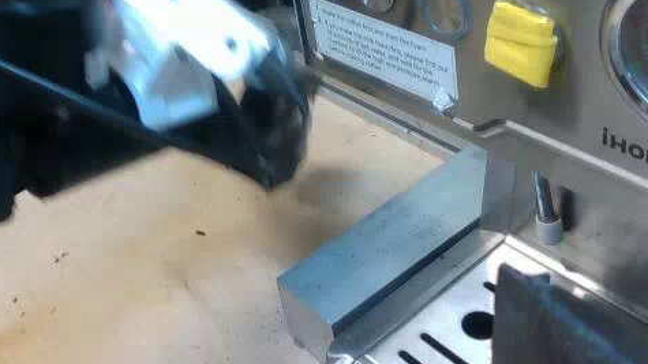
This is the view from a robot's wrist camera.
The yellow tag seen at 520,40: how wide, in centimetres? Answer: 2.0
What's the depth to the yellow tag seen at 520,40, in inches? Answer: 8.9
